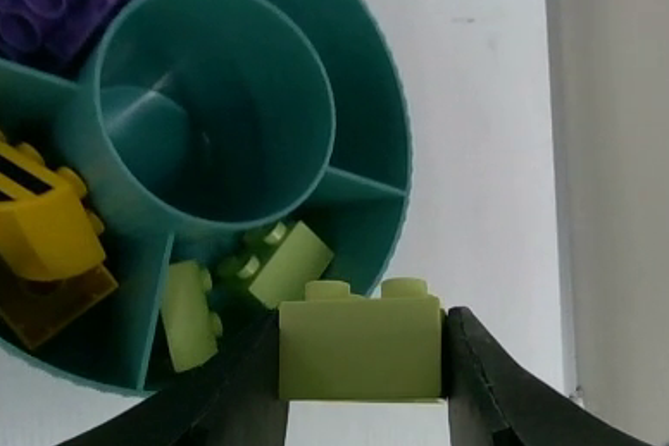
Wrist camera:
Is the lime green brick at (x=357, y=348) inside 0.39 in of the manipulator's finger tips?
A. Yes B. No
B.
